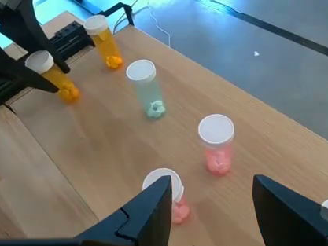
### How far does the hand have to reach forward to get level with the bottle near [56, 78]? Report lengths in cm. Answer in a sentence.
The bottle near [56, 78] lies ahead of the gripper tips, along the gripper axis, by 17.7 cm.

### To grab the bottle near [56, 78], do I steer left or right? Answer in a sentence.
To bring the tool in line with the bottle near [56, 78], nudge it left.

